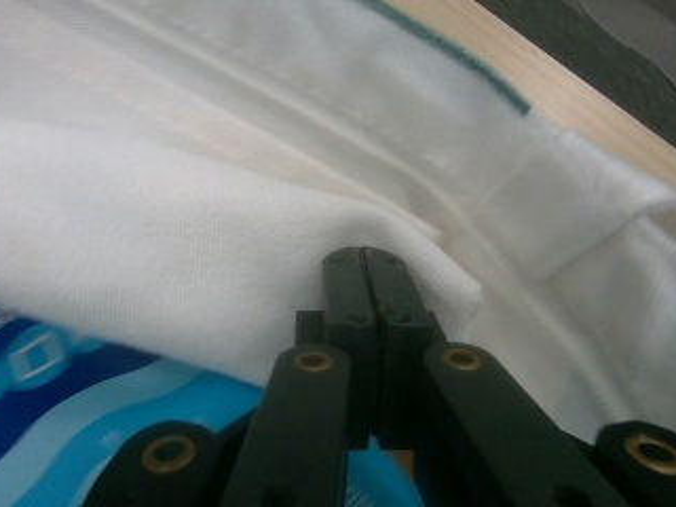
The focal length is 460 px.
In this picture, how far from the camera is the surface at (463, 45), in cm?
Close to 27.3 centimetres.
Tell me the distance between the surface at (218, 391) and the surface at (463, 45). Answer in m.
My estimate is 0.256 metres.
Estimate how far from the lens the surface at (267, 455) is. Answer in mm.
Depth: 52 millimetres.
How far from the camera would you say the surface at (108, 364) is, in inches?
4.1 inches or so.
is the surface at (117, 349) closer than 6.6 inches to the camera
yes
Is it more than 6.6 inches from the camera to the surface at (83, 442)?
no
